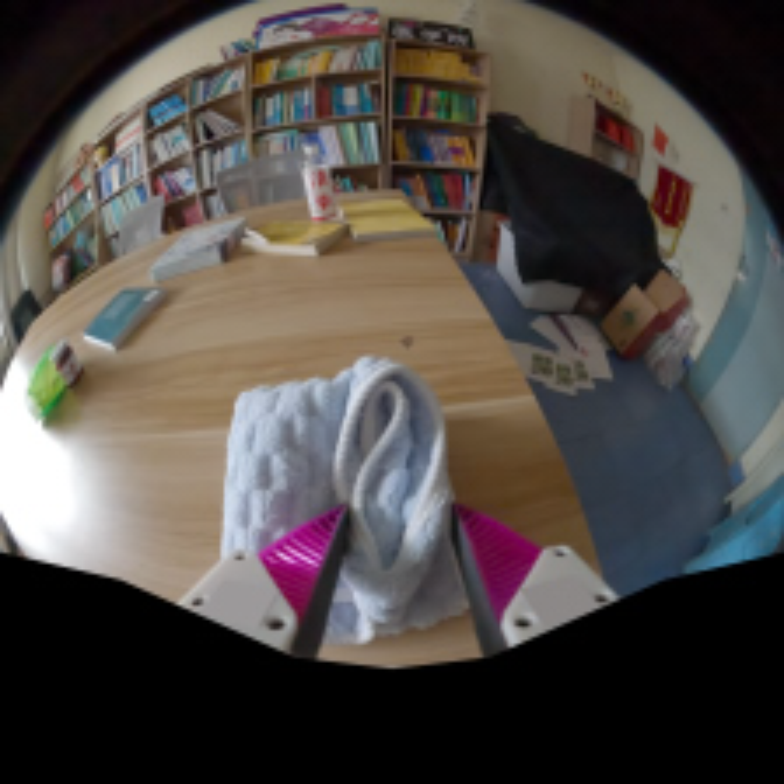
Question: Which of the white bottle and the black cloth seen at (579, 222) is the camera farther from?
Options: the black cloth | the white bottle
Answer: the black cloth

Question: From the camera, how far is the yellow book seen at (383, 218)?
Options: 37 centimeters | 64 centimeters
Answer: 64 centimeters

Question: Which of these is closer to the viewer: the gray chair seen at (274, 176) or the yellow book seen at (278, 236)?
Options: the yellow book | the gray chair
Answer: the yellow book

